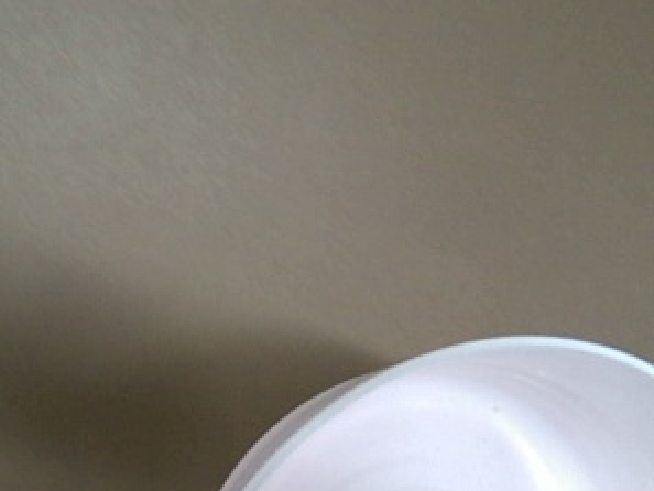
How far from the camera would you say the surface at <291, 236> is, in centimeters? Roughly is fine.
Around 27 cm

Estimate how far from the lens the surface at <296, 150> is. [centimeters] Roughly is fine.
Around 27 cm

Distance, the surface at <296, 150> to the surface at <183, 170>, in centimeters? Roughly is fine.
Around 4 cm

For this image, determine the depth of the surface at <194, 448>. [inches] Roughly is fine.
Around 10 in

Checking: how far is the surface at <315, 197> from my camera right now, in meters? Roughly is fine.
Around 0.27 m

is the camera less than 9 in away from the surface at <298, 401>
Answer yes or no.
No

